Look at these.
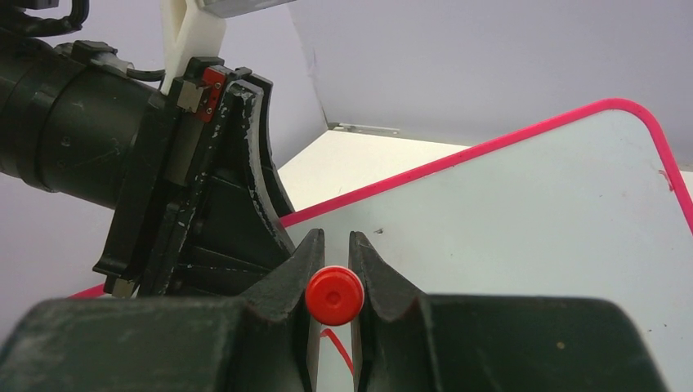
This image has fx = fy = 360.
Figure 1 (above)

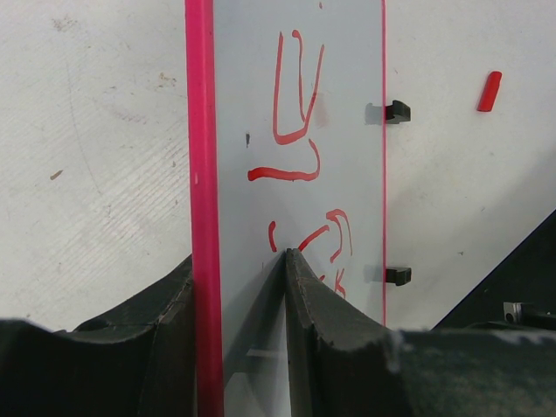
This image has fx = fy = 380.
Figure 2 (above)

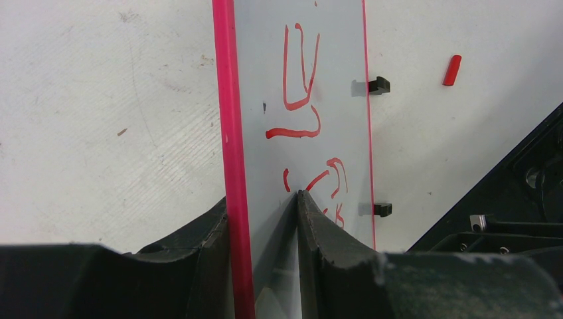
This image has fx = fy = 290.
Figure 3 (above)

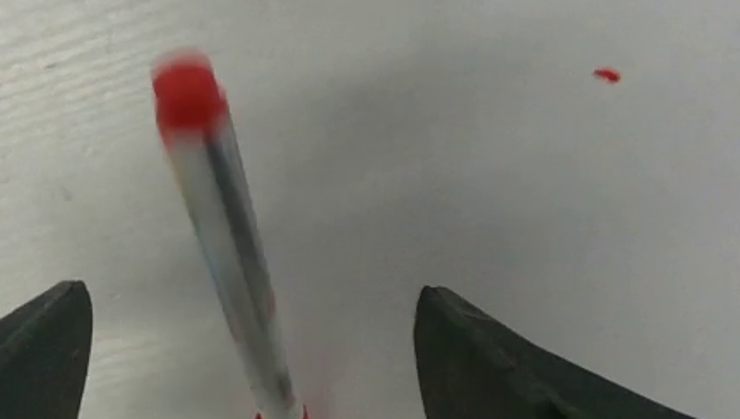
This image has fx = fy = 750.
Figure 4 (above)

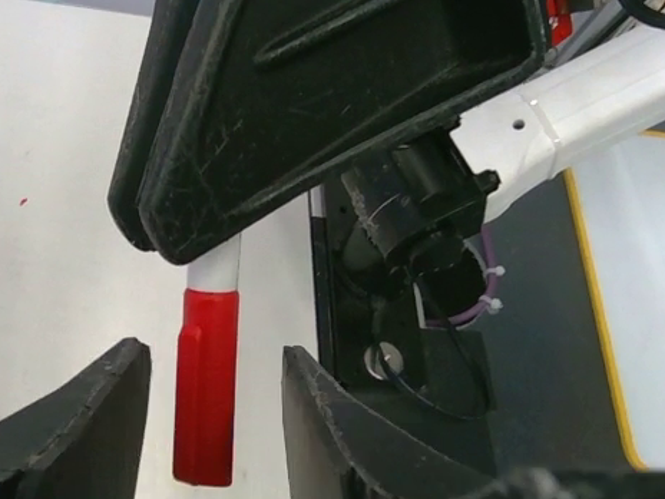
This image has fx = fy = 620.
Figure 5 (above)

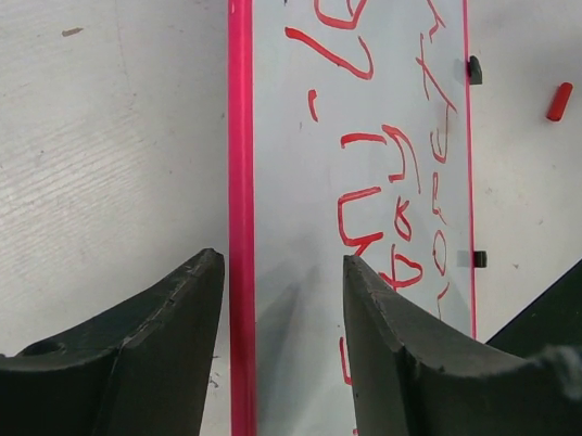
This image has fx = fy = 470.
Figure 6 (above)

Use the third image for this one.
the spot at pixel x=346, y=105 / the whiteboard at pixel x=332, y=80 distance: 0.039 meters.
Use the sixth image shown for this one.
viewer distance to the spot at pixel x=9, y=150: 0.270 meters.
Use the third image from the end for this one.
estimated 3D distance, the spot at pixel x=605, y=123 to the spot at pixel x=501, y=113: 0.029 meters.
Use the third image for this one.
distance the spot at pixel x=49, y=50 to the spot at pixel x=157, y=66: 0.113 meters.
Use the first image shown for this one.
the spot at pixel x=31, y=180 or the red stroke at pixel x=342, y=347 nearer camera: The spot at pixel x=31, y=180.
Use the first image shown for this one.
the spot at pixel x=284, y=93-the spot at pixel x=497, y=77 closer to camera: The spot at pixel x=497, y=77.
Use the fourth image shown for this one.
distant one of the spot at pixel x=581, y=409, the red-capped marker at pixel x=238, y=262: The red-capped marker at pixel x=238, y=262.
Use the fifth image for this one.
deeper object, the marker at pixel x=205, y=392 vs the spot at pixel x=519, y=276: The spot at pixel x=519, y=276.
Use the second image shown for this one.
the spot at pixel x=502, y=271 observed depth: 0.401 meters.
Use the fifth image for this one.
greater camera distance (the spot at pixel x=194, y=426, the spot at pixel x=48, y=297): The spot at pixel x=48, y=297.
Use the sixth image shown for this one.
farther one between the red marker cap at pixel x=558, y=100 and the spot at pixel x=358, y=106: The red marker cap at pixel x=558, y=100.
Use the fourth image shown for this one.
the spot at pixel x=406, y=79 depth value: 0.193 meters.
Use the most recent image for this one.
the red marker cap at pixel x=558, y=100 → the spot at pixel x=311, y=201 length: 0.380 meters.
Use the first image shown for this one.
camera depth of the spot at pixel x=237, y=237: 0.153 meters.
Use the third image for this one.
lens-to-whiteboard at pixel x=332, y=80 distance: 0.204 meters.
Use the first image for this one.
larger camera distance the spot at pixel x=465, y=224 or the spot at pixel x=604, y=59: The spot at pixel x=604, y=59.
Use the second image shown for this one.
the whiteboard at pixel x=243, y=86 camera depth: 0.120 meters.
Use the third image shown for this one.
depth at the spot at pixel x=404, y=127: 0.377 meters.
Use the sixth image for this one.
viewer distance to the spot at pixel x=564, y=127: 0.444 meters.
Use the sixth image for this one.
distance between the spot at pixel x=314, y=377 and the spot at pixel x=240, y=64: 0.107 meters.
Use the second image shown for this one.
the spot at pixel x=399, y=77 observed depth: 0.376 meters.
